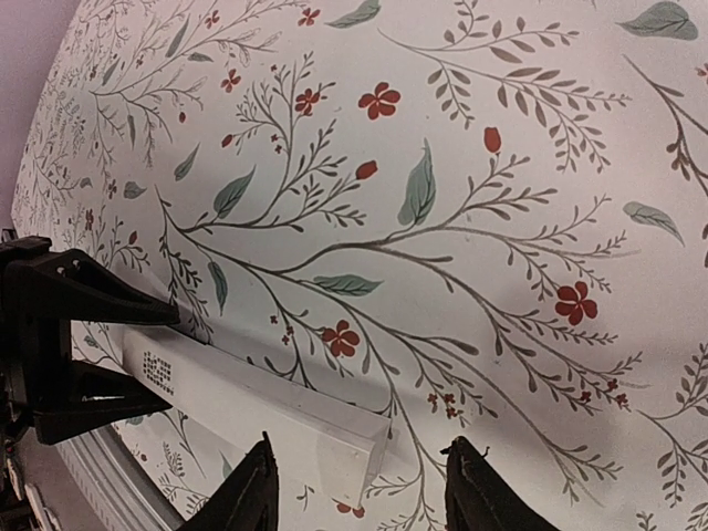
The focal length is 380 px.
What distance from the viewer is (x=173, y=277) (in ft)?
0.642

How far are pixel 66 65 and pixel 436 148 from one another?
1.608 feet

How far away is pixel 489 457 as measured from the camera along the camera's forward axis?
0.388 ft

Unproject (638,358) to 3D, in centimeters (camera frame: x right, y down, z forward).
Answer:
(9.3, 3.1, 9.7)

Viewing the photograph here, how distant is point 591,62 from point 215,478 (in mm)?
266

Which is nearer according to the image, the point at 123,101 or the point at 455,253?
the point at 455,253

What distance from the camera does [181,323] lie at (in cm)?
19.1

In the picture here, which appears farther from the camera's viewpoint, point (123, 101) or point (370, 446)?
point (123, 101)

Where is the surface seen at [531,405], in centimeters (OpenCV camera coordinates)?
(6.0, 4.8, 11.3)

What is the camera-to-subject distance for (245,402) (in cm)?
13.5

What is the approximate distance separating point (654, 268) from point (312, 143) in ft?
0.458

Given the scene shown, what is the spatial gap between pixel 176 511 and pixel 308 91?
0.287 m

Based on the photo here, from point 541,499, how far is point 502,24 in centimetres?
17.9

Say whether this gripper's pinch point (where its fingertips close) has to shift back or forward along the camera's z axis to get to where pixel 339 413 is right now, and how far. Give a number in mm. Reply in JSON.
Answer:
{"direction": "forward", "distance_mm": 37}

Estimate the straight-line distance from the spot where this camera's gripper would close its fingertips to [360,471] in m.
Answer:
0.025

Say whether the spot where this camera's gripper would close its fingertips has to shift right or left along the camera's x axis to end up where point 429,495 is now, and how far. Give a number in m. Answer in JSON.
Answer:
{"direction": "right", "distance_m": 0.028}

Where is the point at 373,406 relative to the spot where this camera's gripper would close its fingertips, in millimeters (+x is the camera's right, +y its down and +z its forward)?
(5, 3, 46)

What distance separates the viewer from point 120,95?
0.243 meters

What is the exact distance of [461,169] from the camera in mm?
126

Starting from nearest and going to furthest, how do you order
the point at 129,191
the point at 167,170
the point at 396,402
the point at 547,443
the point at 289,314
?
the point at 547,443
the point at 396,402
the point at 289,314
the point at 167,170
the point at 129,191

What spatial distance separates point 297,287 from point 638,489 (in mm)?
158

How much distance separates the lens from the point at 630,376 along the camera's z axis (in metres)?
0.098

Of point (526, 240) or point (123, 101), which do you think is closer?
point (526, 240)

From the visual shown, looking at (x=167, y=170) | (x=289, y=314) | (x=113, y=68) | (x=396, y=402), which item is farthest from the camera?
(x=113, y=68)

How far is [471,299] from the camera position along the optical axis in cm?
12.4

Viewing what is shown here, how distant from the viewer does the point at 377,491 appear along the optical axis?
0.137m

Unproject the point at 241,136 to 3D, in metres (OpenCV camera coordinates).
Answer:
(-0.057, -0.063, 0.174)
